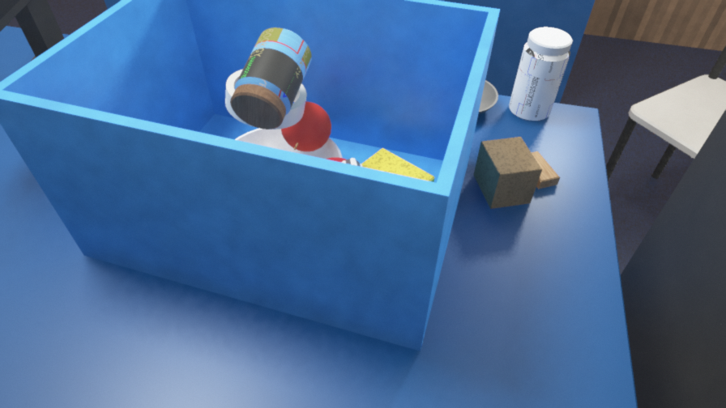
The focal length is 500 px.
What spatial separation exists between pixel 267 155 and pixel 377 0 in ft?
0.942

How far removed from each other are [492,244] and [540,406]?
193 mm

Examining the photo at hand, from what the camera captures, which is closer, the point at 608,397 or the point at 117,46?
the point at 608,397

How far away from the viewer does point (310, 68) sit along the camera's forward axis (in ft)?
2.162

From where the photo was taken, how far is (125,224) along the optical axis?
505mm

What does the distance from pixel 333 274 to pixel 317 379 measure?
110mm

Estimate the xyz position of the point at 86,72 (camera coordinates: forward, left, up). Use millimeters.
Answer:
(514, 283, 135)

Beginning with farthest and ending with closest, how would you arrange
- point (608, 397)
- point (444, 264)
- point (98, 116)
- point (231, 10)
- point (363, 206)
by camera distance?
point (231, 10) > point (444, 264) > point (608, 397) > point (98, 116) > point (363, 206)

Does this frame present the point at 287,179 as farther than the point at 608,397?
No

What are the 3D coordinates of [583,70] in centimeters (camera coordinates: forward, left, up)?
(259.1, -113.9, 68.8)

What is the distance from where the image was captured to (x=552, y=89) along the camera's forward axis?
2.374ft

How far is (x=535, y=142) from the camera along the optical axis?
0.734 meters

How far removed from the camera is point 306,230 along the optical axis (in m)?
0.420

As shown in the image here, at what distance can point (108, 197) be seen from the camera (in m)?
0.479

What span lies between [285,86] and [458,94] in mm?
226

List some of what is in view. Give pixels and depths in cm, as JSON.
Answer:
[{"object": "jar", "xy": [540, 73], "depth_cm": 70.4}, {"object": "box", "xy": [506, 172], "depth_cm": 59.9}]

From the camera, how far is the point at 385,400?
18.43 inches

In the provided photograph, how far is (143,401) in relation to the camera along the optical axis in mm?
466
